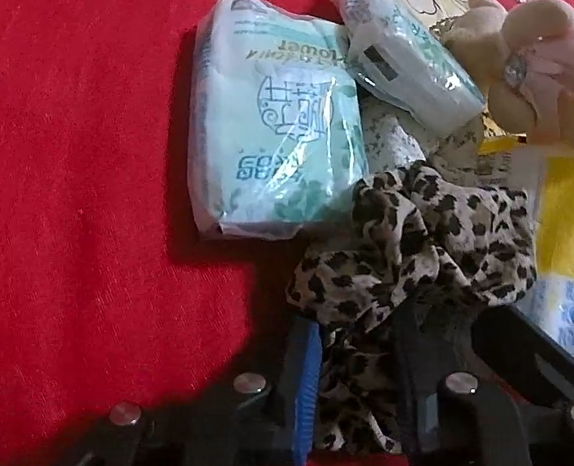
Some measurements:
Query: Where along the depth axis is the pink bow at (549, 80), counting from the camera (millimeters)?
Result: Roughly 127 millimeters
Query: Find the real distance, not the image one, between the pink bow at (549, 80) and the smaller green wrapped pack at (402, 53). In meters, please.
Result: Roughly 0.065 meters
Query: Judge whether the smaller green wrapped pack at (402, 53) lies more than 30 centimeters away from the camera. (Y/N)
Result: N
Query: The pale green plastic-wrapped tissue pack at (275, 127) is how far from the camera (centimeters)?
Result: Roughly 10.9 centimeters
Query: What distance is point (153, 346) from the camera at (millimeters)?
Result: Roughly 105 millimeters
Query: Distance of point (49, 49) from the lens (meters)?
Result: Roughly 0.107 meters
